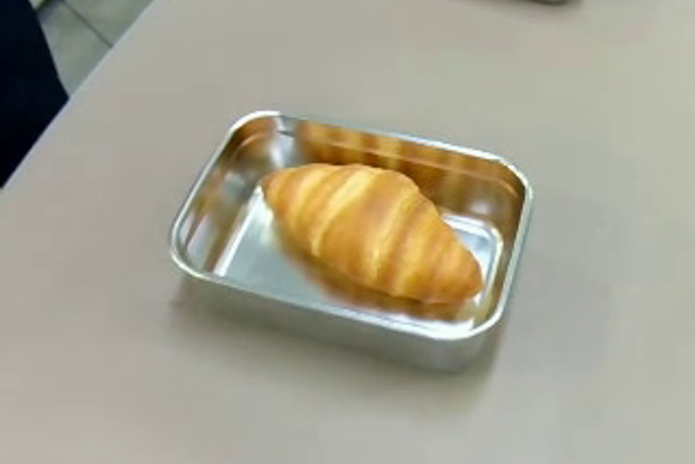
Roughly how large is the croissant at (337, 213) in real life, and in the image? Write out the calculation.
Real size ≈ 13.9 cm
Endpoints: (262, 186), (477, 264)
Apparent size = √((477 − 262)² + (264 − 186)²) = 229 px
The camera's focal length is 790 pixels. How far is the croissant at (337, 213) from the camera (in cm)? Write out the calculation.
Distance from the camera = focal length × real size / apparent size = 790 × 13.9 / 229 = 48.0 cm
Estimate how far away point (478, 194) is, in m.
0.47
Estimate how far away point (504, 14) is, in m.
0.61
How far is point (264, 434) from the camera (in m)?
0.41
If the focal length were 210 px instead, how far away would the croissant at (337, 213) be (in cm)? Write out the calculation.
Distance from the camera = focal length × real size / apparent size = 210 × 13.9 / 229 = 12.7 cm
